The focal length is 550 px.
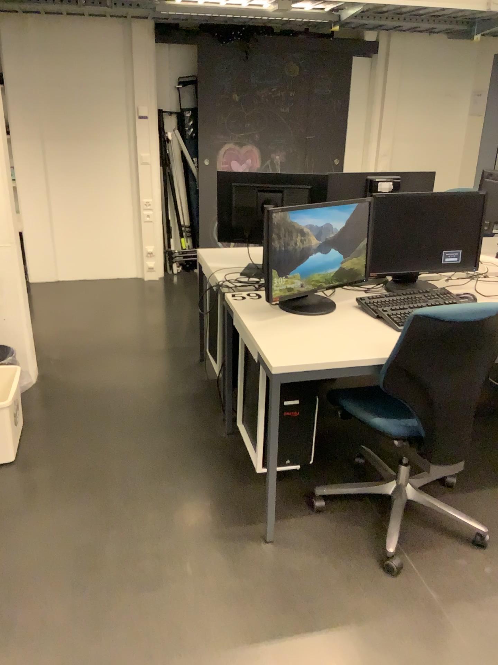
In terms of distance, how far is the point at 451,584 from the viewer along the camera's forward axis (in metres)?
1.91

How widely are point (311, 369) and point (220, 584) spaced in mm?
790

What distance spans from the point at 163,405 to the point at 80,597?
128 cm

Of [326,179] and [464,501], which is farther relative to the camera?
[326,179]

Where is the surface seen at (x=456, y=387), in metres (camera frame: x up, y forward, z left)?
(-0.20, 1.82, -0.68)

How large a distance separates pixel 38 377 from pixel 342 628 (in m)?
2.28

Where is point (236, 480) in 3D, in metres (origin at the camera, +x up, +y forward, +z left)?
(-0.67, 2.41, 0.05)

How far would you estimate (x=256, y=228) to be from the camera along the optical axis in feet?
9.30

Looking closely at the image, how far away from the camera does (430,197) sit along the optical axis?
8.03ft

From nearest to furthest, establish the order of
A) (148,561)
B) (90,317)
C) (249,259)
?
(148,561), (249,259), (90,317)

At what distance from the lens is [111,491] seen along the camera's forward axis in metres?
2.32

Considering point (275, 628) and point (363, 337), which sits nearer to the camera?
point (275, 628)

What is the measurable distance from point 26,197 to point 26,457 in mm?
2961

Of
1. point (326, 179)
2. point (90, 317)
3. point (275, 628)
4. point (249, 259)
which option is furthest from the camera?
point (90, 317)

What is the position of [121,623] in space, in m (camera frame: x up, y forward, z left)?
(-0.93, 1.73, 0.39)

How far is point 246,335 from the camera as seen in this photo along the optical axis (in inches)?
82.4

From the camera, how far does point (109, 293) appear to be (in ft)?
15.8

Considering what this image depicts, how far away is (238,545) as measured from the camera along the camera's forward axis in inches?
80.5

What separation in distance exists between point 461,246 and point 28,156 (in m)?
3.74

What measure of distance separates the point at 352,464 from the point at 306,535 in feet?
1.75

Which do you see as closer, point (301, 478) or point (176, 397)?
point (301, 478)

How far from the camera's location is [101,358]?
11.7 ft

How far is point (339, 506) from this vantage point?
7.45ft
